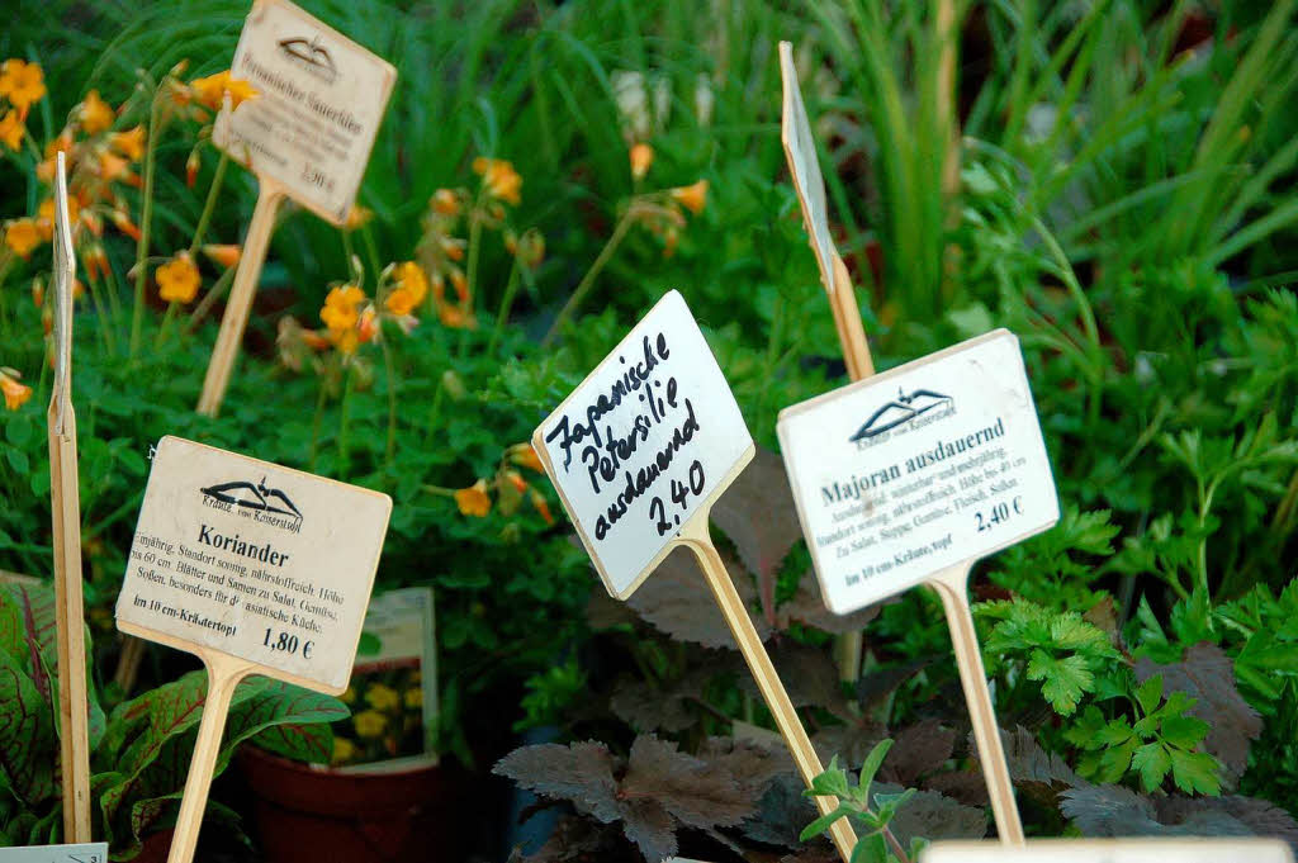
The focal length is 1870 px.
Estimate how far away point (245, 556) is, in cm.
57.3
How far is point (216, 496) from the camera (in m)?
0.575
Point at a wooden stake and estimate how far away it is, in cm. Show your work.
Pixel: (67, 543)
Opposite edges: (57, 159), (77, 839)
Apparent span = √((77 - 57)² + (839 - 159)²) = 680 px
True span ≈ 20.9 cm
Distance from the camera = focal length · true span / apparent span = 1870 · 20.9 / 680 = 57.5 cm
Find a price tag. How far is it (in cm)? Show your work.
Pixel: (1112, 850)
Opposite edges: (919, 856), (1288, 850)
Apparent span = √((1288 - 919)² + (856 - 850)²) = 369 px
True span ≈ 9.0 cm
Distance from the camera = focal length · true span / apparent span = 1870 · 9.0 / 369 = 45.6 cm
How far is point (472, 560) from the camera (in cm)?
73.6
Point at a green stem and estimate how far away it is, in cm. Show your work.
Pixel: (143, 231)
Opposite edges: (132, 359), (156, 91)
Apparent span = √((156 - 132)² + (359 - 91)²) = 269 px
True span ≈ 10.4 cm
Distance from the camera = focal length · true span / apparent span = 1870 · 10.4 / 269 = 72.3 cm
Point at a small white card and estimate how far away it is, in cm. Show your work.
Pixel: (644, 444)
Opposite edges: (605, 584), (683, 299)
Apparent span = √((683 - 605)² + (584 - 299)²) = 295 px
True span ≈ 8.8 cm
Distance from the camera = focal length · true span / apparent span = 1870 · 8.8 / 295 = 55.8 cm
